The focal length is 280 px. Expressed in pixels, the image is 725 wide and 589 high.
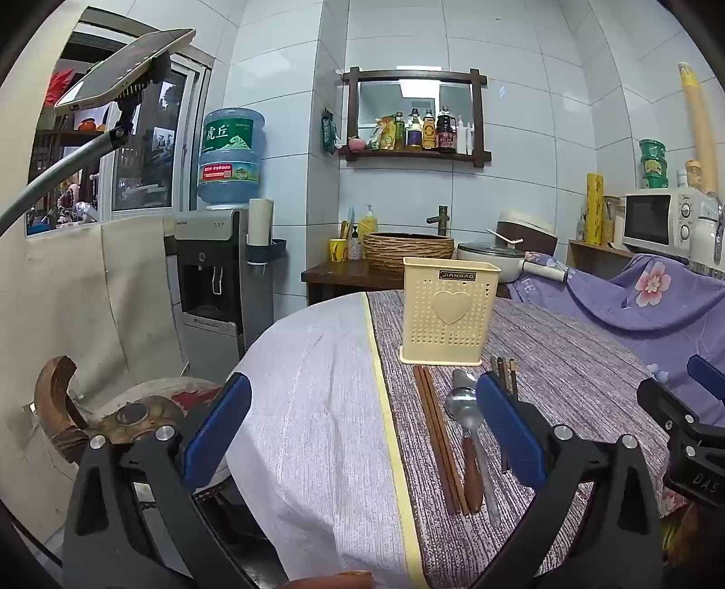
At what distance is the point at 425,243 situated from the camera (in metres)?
1.003

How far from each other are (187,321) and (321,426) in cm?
101.0

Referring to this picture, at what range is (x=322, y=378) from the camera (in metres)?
0.376

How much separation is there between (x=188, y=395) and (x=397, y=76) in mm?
1633

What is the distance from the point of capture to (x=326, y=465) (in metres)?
0.224

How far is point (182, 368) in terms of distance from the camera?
1039 millimetres

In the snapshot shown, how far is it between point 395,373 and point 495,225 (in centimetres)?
121.5

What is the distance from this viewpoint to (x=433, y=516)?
0.546 feet

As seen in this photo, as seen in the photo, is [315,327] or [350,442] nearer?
[350,442]

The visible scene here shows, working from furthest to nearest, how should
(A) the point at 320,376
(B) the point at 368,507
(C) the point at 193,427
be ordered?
(A) the point at 320,376, (B) the point at 368,507, (C) the point at 193,427

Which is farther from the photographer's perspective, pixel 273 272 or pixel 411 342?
pixel 273 272

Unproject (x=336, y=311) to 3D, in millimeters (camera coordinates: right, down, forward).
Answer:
(-60, 42, 637)

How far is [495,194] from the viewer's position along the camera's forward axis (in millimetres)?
1270

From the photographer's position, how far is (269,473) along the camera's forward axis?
21.2 cm

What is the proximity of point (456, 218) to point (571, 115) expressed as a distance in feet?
3.337

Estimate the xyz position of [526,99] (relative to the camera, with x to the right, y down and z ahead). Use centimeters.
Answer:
(90.8, -107.4, 106.8)

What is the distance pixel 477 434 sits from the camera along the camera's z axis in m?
0.261
